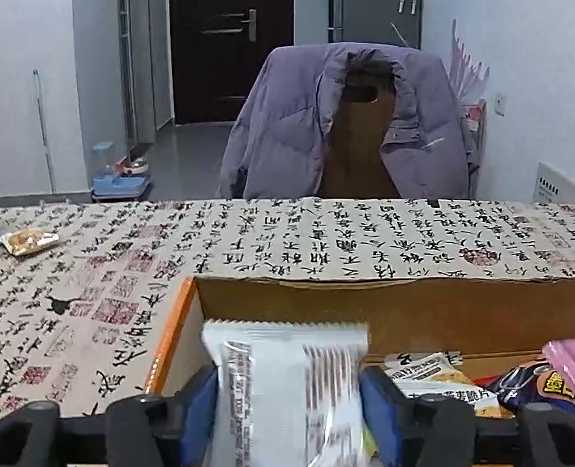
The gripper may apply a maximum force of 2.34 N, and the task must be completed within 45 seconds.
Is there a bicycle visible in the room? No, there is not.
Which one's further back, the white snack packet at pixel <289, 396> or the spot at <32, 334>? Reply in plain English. The spot at <32, 334>, I'd say.
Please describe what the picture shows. A gripper holds a white packet at an open cardboard box containing other packets, on a table with a character-patterned cover, while a jacket hangs over a chair and a dark door stands in the background.
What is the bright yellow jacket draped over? The jacket is purple rather than bright yellow, and it is draped over a chair.
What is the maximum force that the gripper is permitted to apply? 2.34 N
